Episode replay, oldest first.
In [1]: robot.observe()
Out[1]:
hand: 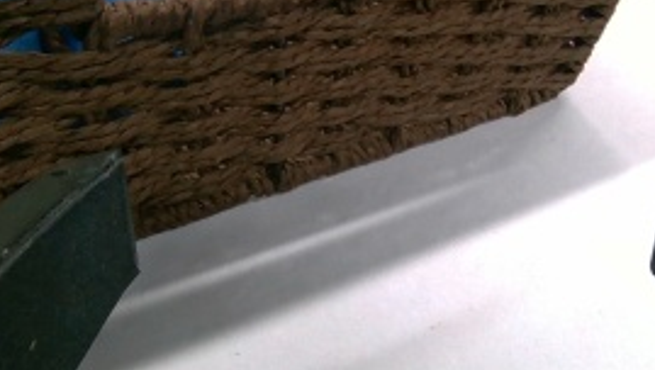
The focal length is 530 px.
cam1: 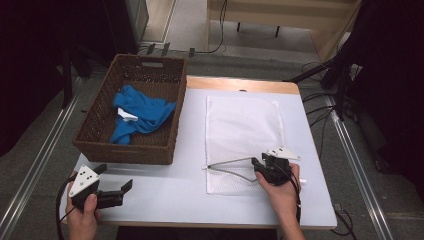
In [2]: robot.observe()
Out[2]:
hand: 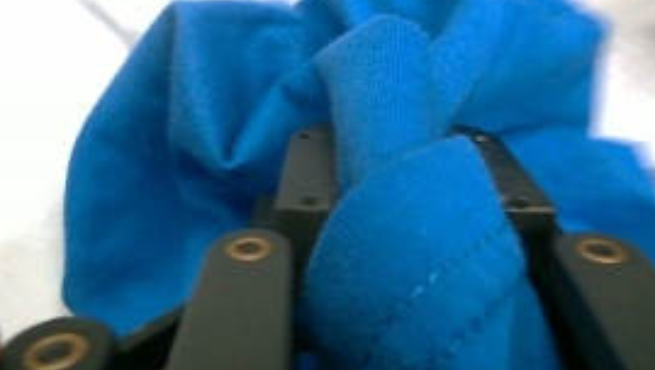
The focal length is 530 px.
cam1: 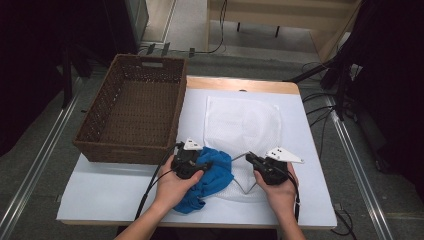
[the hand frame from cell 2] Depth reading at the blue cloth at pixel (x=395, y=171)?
I'd estimate 7.0 centimeters.
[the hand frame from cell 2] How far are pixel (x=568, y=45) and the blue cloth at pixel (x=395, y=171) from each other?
Approximately 6.8 centimeters.
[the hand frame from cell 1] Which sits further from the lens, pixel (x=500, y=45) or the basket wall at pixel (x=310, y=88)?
Pixel (x=500, y=45) is further.
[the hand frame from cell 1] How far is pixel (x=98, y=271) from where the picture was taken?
8.0 centimeters or so.
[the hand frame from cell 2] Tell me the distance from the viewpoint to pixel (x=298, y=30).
11.9 centimeters, roughly.
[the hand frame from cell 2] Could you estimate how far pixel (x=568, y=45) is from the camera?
The camera is 11.3 centimeters from pixel (x=568, y=45).
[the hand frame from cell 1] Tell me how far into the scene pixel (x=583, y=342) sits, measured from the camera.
About 14.9 centimeters from the camera.
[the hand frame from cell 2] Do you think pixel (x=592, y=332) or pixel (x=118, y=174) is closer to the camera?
The closer one is pixel (x=592, y=332).
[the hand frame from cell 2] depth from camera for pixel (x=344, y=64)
Depth: 9.2 centimeters.
